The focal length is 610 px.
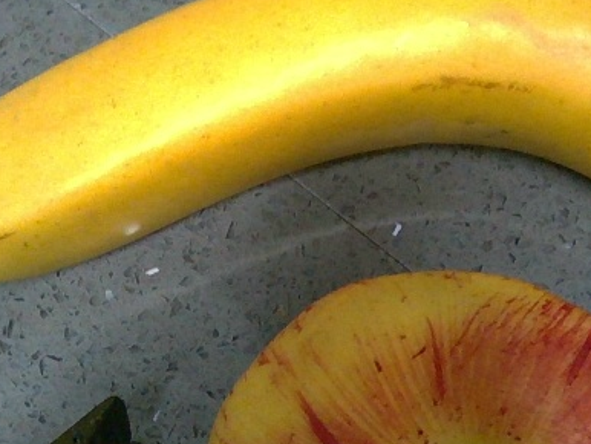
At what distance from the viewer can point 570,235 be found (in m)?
0.135

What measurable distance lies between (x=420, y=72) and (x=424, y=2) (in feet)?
0.043

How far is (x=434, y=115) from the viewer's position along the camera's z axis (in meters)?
0.124

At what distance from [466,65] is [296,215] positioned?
52 millimetres

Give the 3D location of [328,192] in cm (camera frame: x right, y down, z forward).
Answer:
(0.8, -0.7, 14.7)

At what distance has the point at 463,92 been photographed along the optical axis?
0.119 meters

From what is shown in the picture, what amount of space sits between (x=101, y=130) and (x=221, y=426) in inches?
2.77

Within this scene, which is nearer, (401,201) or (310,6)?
(310,6)

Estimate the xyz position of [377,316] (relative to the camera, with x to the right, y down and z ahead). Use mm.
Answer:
(10, 11, 72)

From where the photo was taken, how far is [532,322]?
0.069 m

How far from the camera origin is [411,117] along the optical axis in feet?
0.409

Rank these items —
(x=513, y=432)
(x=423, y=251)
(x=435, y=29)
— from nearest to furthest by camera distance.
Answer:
(x=513, y=432) < (x=435, y=29) < (x=423, y=251)

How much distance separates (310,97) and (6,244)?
67mm

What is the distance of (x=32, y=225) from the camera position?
4.82 inches

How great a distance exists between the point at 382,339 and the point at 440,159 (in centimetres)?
8.6

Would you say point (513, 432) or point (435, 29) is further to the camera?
point (435, 29)

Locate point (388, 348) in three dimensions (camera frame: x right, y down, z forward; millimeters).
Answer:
(11, 14, 69)

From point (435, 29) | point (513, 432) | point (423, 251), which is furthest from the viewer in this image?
point (423, 251)

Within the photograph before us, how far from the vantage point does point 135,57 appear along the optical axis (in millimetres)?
126

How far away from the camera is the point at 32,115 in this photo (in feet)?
0.404

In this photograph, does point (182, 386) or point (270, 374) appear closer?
point (270, 374)

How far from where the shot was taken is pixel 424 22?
0.382ft

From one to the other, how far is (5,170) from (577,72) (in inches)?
4.33
